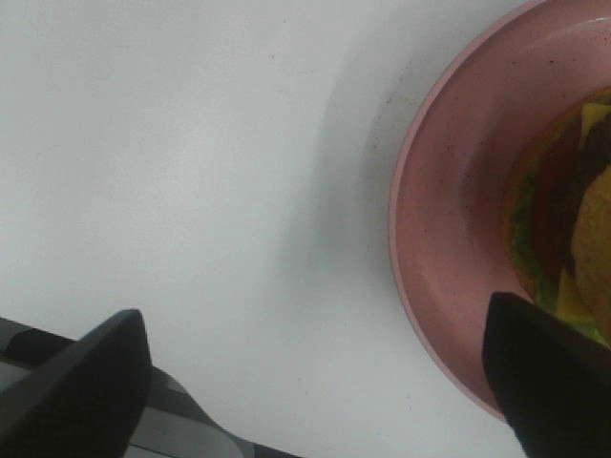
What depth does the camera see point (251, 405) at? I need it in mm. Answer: 249
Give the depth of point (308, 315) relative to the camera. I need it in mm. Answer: 241
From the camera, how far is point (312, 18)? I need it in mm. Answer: 220
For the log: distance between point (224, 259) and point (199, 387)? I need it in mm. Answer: 70
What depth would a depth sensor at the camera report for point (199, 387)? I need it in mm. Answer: 248
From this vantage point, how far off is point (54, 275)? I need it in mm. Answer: 239
